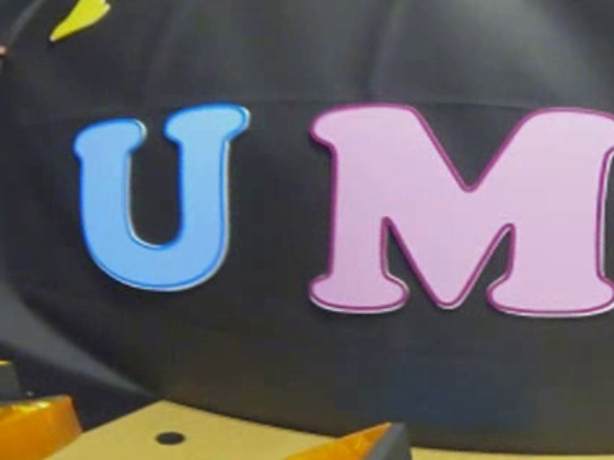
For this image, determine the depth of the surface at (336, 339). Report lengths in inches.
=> From where the picture was taken, the surface at (336, 339) is about 20.9 in away.
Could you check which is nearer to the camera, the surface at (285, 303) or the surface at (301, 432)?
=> Depth-wise, of the surface at (285, 303) and the surface at (301, 432), the nearer is the surface at (285, 303).
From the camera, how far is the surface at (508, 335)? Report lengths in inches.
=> The image puts the surface at (508, 335) at a depth of 17.3 in.
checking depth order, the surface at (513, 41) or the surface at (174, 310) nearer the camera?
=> In this photo, of the surface at (513, 41) and the surface at (174, 310), the one closer to the camera is the surface at (513, 41).
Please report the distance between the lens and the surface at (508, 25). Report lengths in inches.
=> The image puts the surface at (508, 25) at a depth of 14.5 in.
